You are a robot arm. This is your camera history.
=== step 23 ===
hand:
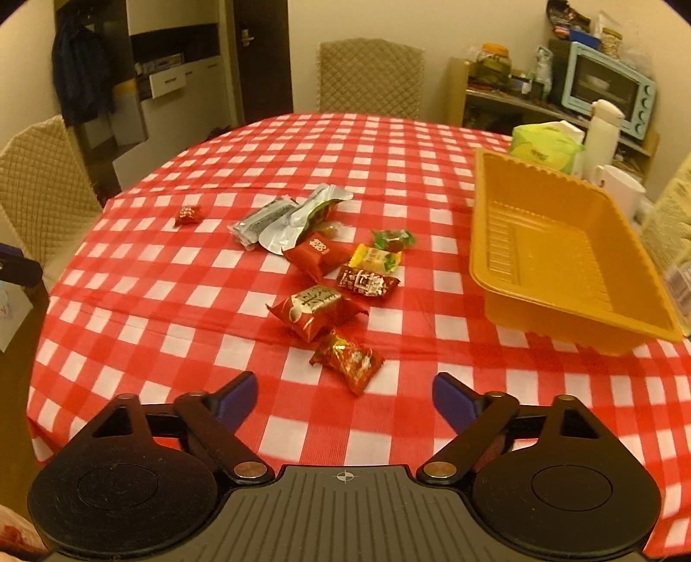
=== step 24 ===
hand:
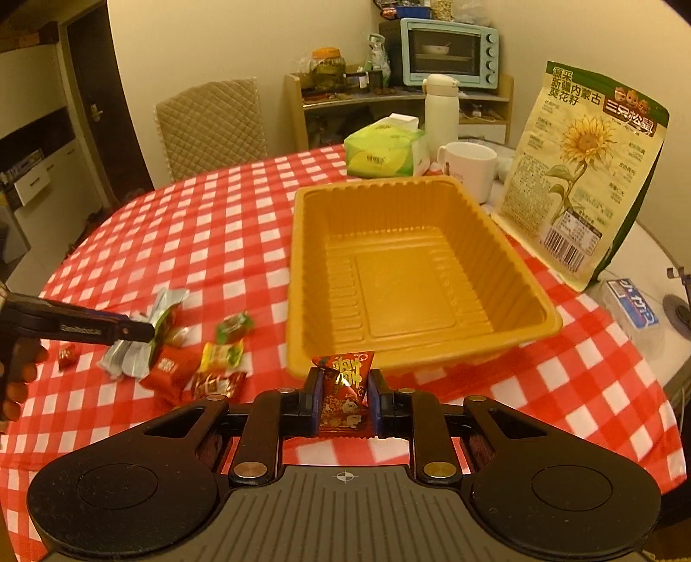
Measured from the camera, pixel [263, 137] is 116.0 cm away.
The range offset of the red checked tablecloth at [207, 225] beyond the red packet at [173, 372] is 23.5 cm.
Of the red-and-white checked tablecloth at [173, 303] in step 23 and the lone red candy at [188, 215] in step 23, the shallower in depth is the red-and-white checked tablecloth.
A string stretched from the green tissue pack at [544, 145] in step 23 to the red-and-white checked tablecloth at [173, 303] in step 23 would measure 60.5 cm.
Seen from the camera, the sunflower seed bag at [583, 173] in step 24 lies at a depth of 28.6 cm.
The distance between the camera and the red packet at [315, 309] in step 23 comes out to 23.0 cm.
